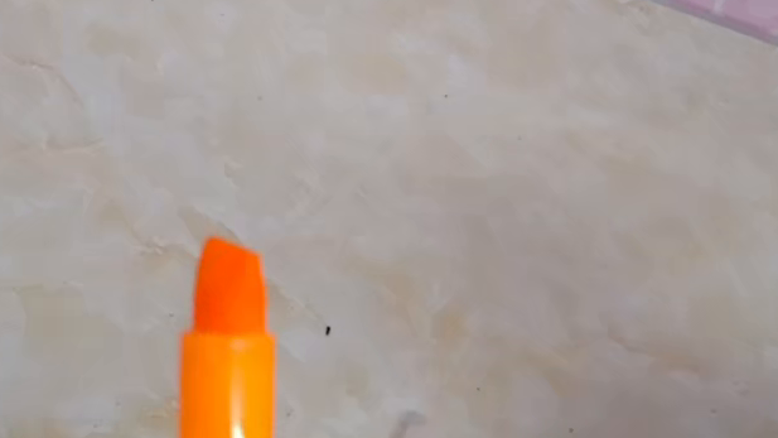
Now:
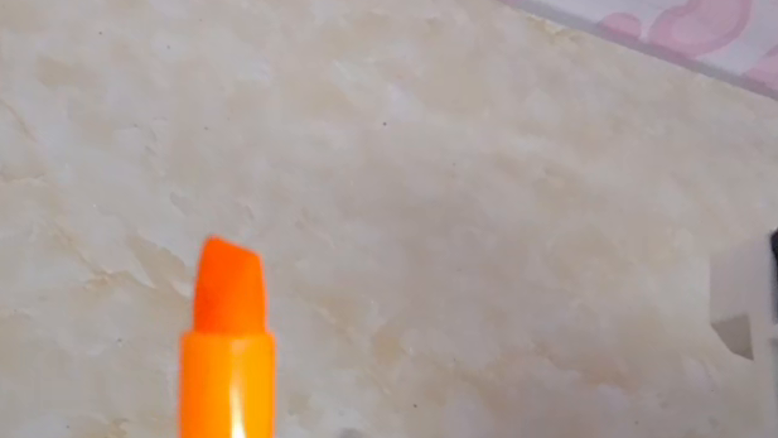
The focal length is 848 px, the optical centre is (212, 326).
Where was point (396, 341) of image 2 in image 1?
[458, 321]
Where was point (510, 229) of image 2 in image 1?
[577, 206]
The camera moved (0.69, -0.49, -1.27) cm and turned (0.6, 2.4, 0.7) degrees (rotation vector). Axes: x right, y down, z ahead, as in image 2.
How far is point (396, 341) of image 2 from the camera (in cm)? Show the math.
Same point in image 1: (458, 321)
Lens distortion: small
Without the rotation = (458, 321) rotated by (-0.6, -2.4, -0.7) degrees = (420, 327)
Shift in x = 420 - 396 = 24 px
Pixels from centre = 420 - 212 = 208 px
Depth = (focal length * move right - pixels from centre * move ahead) / shift = (848 * 0.69 - 208 * (-1.27)) / 24 = (585.12 - (-264.16)) / 24 = 849.28 / 24 = 35.4 cm
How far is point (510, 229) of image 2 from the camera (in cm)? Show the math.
Same point in image 1: (577, 206)
Lens distortion: small, but non-square pixels can throw off triangulation
Depth ~ 40.7 cm
